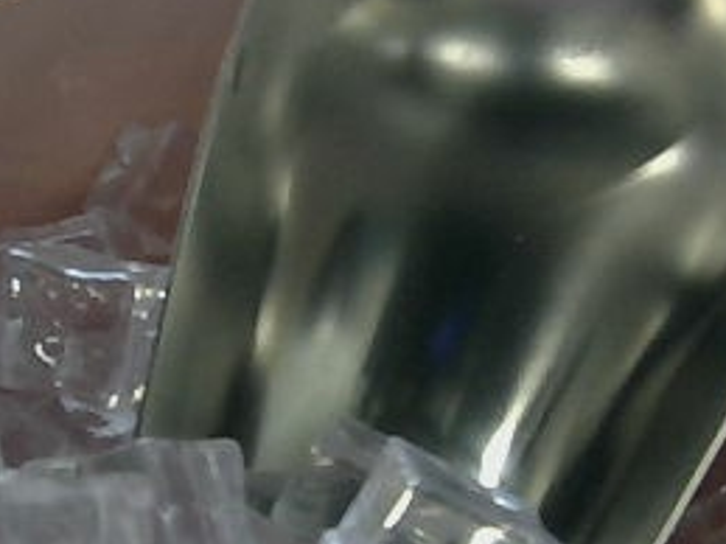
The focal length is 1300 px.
Input: Work out how far point (x=713, y=427) is from the camera's viewpoint.
A: 19.8 centimeters
B: 6.2 centimeters
C: 11.1 centimeters
Output: A: 19.8 centimeters
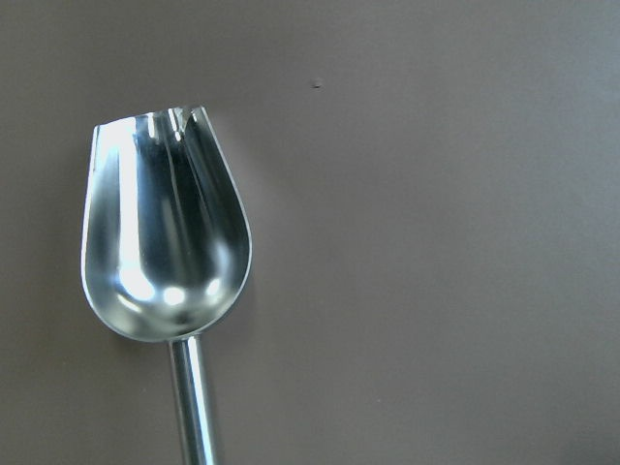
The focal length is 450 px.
Input: Work out how far point (x=252, y=446) is from the camera's viewpoint.
A: 14.6 centimeters
B: 28.4 centimeters
Output: B: 28.4 centimeters
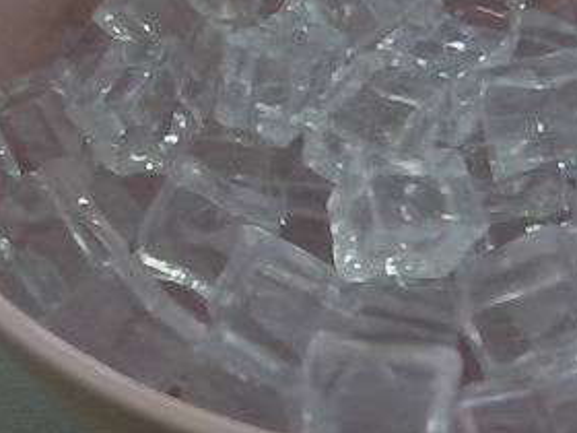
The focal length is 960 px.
Input: Work out how far point (x=163, y=262) is from the camera's viewpoint.
A: 4.1 centimeters
B: 18.5 centimeters
C: 8.7 centimeters
Output: B: 18.5 centimeters
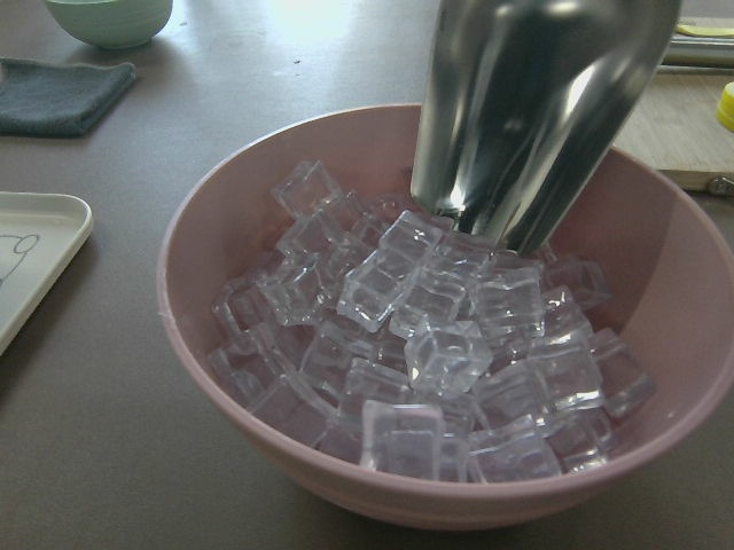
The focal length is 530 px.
Input: Work out how far point (x=67, y=181) is from the camera's viewpoint.
A: 39.1 centimeters
B: 59.7 centimeters
Output: A: 39.1 centimeters
